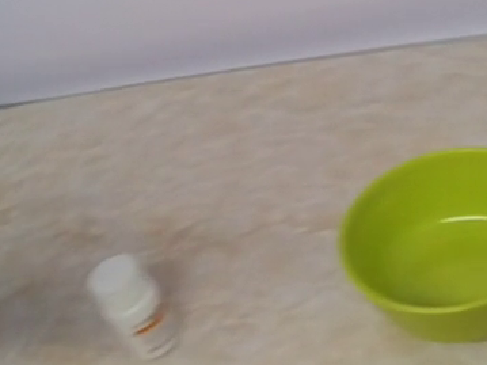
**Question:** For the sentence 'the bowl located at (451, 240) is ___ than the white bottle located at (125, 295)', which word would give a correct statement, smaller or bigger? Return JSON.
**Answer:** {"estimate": "bigger"}

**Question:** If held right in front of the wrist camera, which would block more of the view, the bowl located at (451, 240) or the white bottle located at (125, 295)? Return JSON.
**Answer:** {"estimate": "the bowl"}

